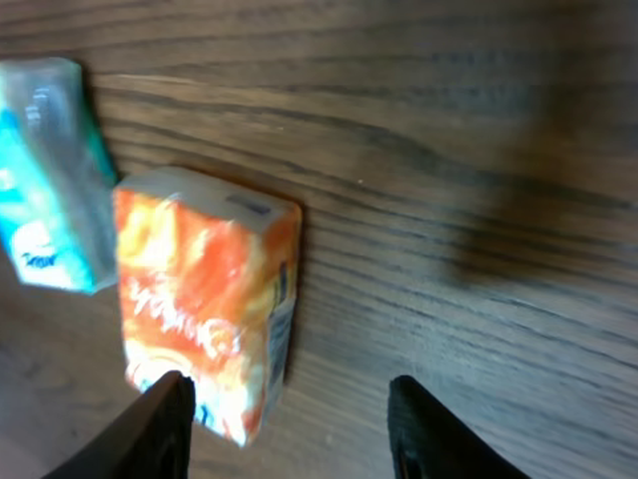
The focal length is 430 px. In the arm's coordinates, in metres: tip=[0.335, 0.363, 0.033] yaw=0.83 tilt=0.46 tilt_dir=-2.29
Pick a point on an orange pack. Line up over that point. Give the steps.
Orange pack: at (208, 232)
Spot straight below the gripper: (360, 305)
Offset right in the picture ~ -0.033 m
Offset up in the picture ~ 0.027 m
Picture right, in the arm's axes = (cos(yaw), sin(yaw)) = (cos(0.83), sin(0.83)) = (0.675, 0.738)
Picture up, in the arm's axes = (-sin(yaw), cos(yaw)) = (-0.738, 0.675)
Move = offset right * picture right + offset up * picture up = -0.033 * (0.675, 0.738) + 0.027 * (-0.738, 0.675) = (-0.042, -0.006) m
Goal = tip + move = (0.335, 0.363) + (-0.042, -0.006) = (0.293, 0.357) m
Length of the move = sqrt((-0.042)**2 + (-0.006)**2) = 0.042 m
Lined up before the move (within 0.02 m)? 0.042 >= 0.02, so no
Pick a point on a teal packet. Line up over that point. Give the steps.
Teal packet: at (13, 112)
Spot straight below the gripper: (360, 305)
Offset right in the picture ~ -0.098 m
Offset up in the picture ~ 0.053 m
Picture right, in the arm's axes = (cos(yaw), sin(yaw)) = (cos(0.83), sin(0.83)) = (0.675, 0.738)
Picture up, in the arm's axes = (-sin(yaw), cos(yaw)) = (-0.738, 0.675)
Move = offset right * picture right + offset up * picture up = -0.098 * (0.675, 0.738) + 0.053 * (-0.738, 0.675) = (-0.105, -0.037) m
Goal = tip + move = (0.335, 0.363) + (-0.105, -0.037) = (0.230, 0.326) m
Length of the move = sqrt((-0.105)**2 + (-0.037)**2) = 0.111 m
Lined up before the move (within 0.02 m)? 0.111 >= 0.02, so no
